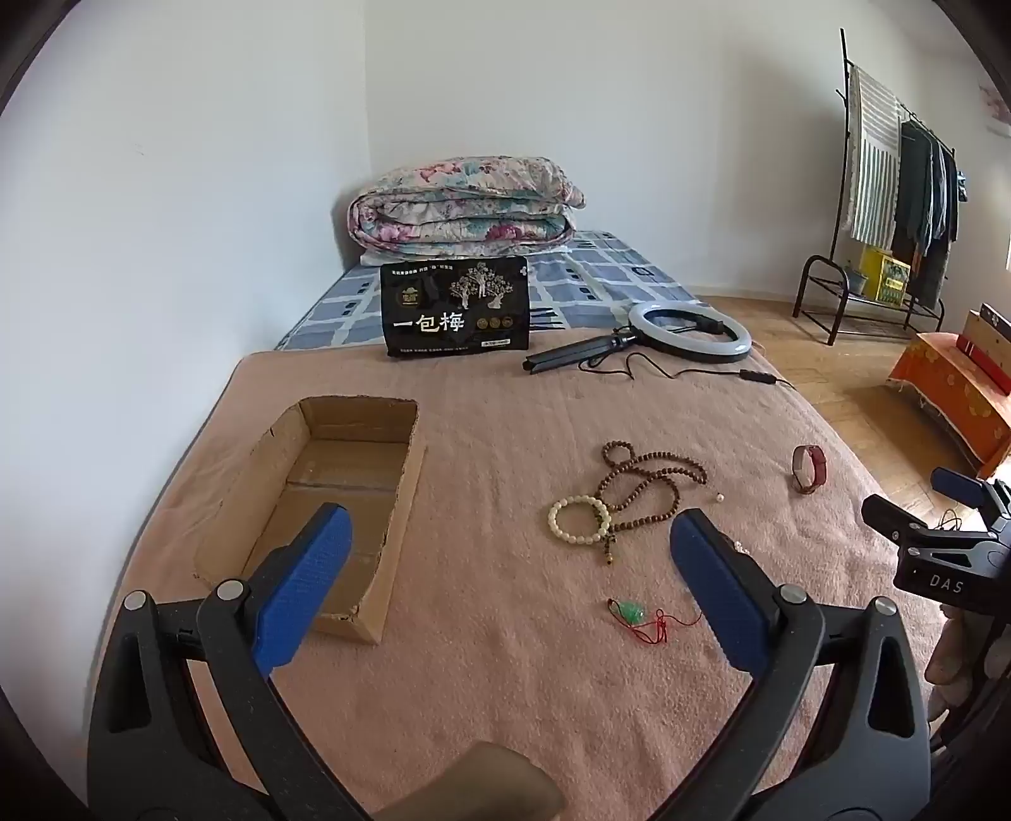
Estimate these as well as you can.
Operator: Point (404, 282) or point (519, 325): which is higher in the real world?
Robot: Point (404, 282).
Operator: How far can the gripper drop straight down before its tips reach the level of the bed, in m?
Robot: 0.201 m.
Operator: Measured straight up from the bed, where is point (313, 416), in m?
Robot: 0.042 m.
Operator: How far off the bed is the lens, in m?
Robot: 0.303 m.
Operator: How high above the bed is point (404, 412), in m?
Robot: 0.051 m.
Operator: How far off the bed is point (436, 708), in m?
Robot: 0.000 m.
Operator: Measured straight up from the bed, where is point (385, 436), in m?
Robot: 0.018 m.
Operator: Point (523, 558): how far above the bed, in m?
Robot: 0.000 m.
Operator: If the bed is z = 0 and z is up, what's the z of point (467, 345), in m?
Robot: 0.025 m.
